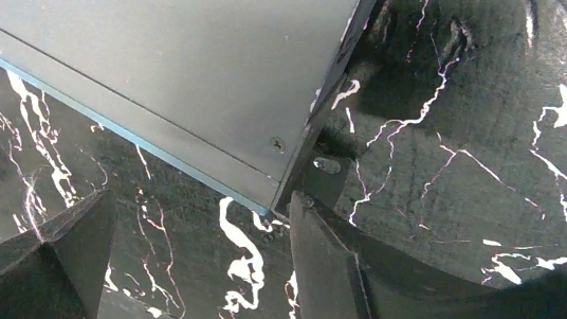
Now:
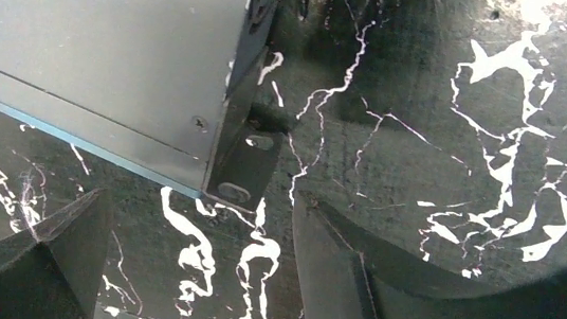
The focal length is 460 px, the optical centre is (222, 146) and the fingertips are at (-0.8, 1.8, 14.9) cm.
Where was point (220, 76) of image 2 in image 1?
[305, 102]
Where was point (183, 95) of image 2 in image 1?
[264, 116]
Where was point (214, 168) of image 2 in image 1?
[285, 188]
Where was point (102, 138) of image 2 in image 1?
[173, 146]
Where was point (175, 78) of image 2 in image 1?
[258, 99]
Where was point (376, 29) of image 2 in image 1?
[459, 65]
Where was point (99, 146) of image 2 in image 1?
[170, 154]
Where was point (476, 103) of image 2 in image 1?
[558, 148]
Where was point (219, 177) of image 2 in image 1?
[288, 196]
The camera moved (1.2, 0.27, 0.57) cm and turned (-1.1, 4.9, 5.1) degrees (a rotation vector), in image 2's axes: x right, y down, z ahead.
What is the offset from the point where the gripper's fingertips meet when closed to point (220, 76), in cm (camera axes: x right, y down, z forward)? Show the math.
Match in image 1: (305, 102)
Lens distortion: small
Without the rotation = (305, 102) rotated by (1.1, -4.9, -5.1) degrees = (261, 88)
Parallax in x = 261 − 220 = 41 px
Pixels from centre = 261 − 222 = 39 px
Depth = (focal length × move right − pixels from centre × move ahead) / parallax = (460 × 1.2 − 39 × 0.57) / 41 = (552 − 22.23) / 41 = 529.77 / 41 = 12.9 cm
Right of the camera = (x − centre x) × depth / focal length = (220 − 222) × 12.9 / 460 = -0.1 cm
Down from the camera = (y − centre y) × depth / focal length = (76 − 146) × 12.9 / 460 = -2.0 cm
From the fingertips = (right, down, depth) − fingertips = (-0.1, -2.0, 12.9) − (-0.8, 1.8, 14.9) = (0.7, -3.8, -2.0) cm
Would closing now pinch that exact spot? no
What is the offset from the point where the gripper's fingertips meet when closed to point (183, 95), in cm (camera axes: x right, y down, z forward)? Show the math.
Match in image 1: (264, 116)
Lens distortion: small
Without the rotation = (264, 116) rotated by (1.1, -4.9, -5.1) degrees = (221, 105)
Parallax in x = 221 − 183 = 38 px
Pixels from centre = 221 − 222 = -1 px
Depth = (focal length × move right − pixels from centre × move ahead) / parallax = (460 × 1.2 − (-1) × 0.57) / 38 = (552 − (-0.57)) / 38 = 552.57 / 38 = 14.5 cm
Right of the camera = (x − centre x) × depth / focal length = (183 − 222) × 14.5 / 460 = -1.2 cm
Down from the camera = (y − centre y) × depth / focal length = (95 − 146) × 14.5 / 460 = -1.6 cm
From the fingertips = (right, down, depth) − fingertips = (-1.2, -1.6, 14.5) − (-0.8, 1.8, 14.9) = (-0.4, -3.4, -0.4) cm
Would closing now pinch that exact spot? no
